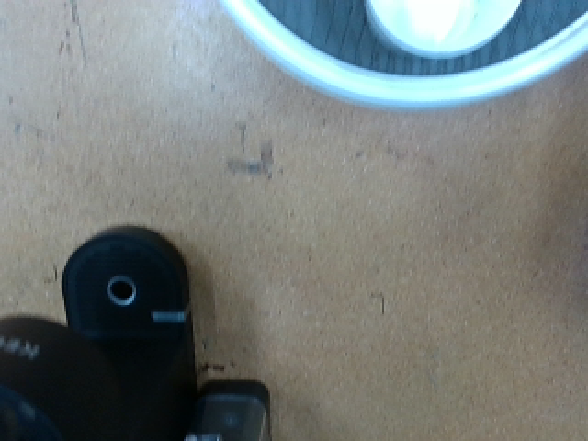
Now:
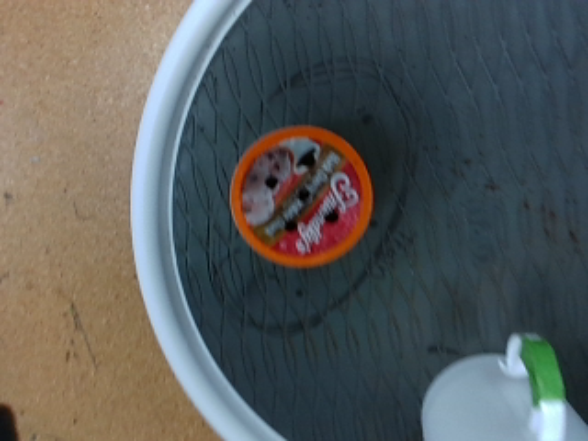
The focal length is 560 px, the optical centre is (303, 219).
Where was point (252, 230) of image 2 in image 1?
out of view
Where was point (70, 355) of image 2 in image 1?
[64, 47]
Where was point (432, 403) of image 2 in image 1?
out of view
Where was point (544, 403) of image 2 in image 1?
out of view
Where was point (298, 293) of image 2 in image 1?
out of view
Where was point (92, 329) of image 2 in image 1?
[87, 23]
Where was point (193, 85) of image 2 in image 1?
out of view
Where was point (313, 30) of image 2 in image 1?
out of view
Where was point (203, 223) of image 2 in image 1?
out of view
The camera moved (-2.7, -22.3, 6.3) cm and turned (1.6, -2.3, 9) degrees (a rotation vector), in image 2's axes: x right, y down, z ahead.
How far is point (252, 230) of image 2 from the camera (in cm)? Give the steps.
Match in image 1: out of view, so can't triangulate
Depth by eye ≈ 20.3 cm
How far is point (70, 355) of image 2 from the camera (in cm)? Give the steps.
Match in image 1: (64, 47)
Lens distortion: small
With the camera's turn undone = (64, 47) rotated by (-1.6, 2.3, -9) degrees = (70, 103)
Parallax in y = 103 − 355 = -252 px
Pixels from centre = 103 − 219 = -116 px
Depth = (focal length × move down − pixels from centre × move ahead) / parallax = (560 × (-22.3) − (-116) × 6.3) / (-252) = (-12488 − (-730.8)) / (-252) = -11757.2 / (-252) = 46.7 cm
